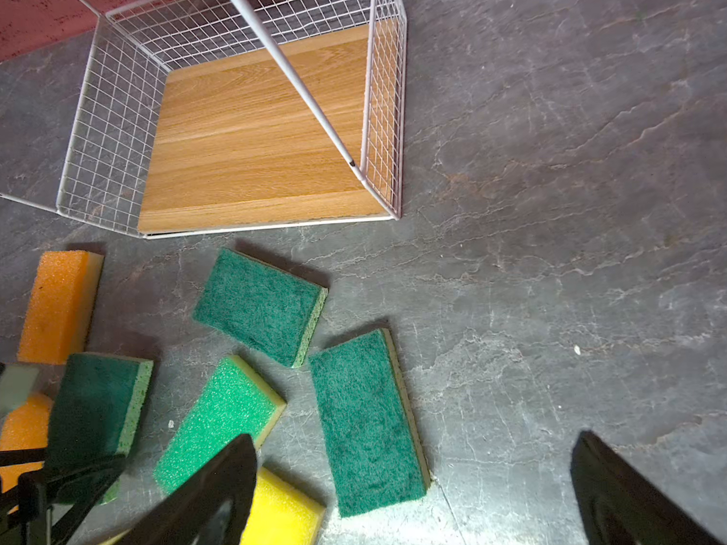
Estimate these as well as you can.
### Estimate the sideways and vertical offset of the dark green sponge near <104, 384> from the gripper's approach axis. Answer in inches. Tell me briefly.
Move the gripper 10.9 inches left and 5.3 inches down.

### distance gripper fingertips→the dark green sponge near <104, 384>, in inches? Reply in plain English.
Straight-line range from the fingertips to the dark green sponge near <104, 384>: 13.7 inches.

